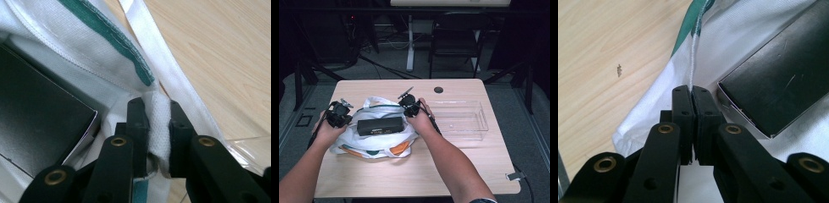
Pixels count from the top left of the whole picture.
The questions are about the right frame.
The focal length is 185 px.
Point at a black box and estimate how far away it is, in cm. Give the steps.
Position in the image: (795, 71)
Edge pixels: (778, 34), (827, 92)
Apparent span = √((827 - 778)² + (92 - 34)²) = 76 px
Real span ≈ 4.7 cm
Distance = focal length · real span / apparent span = 185 · 4.7 / 76 = 11.4 cm
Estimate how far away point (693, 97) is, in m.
0.106
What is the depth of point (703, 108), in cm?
8.9
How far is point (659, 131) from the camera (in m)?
0.074
